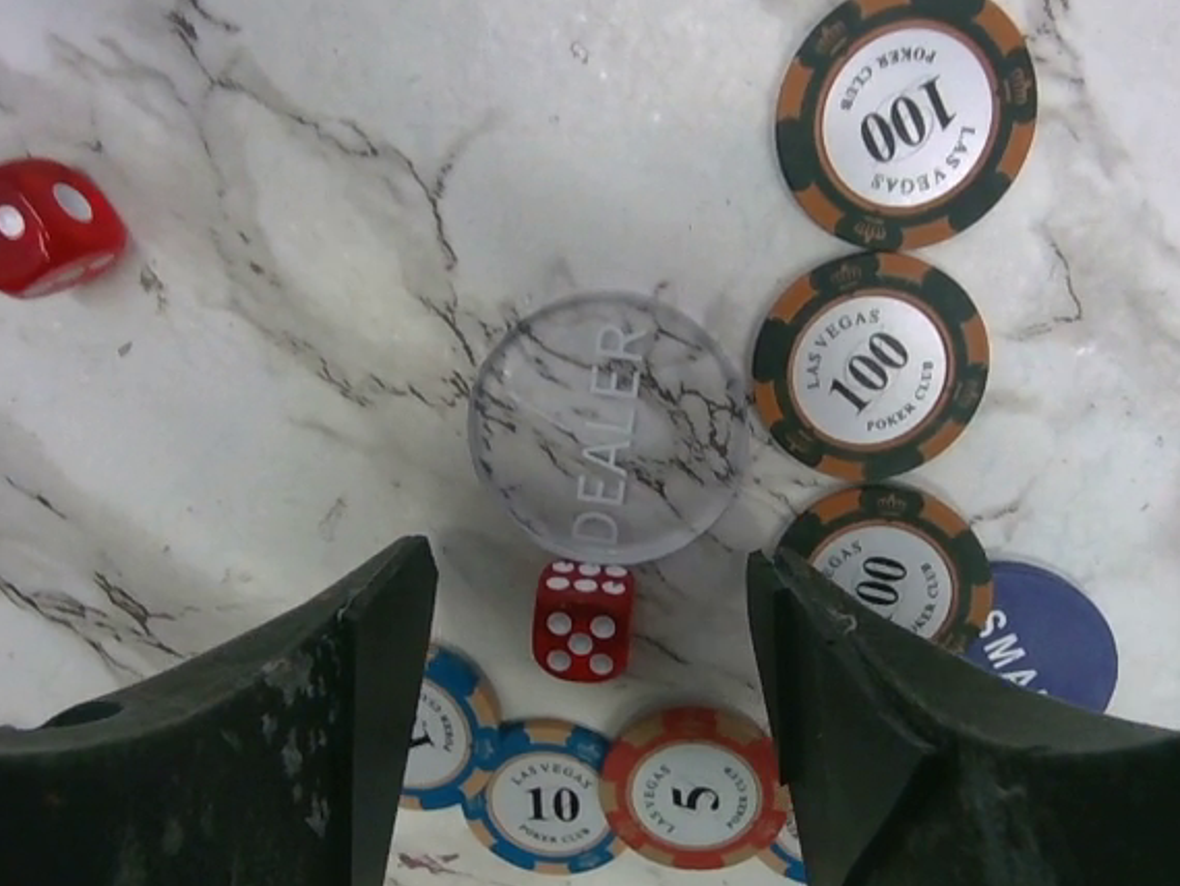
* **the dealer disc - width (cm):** 5.0
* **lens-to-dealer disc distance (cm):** 14.9
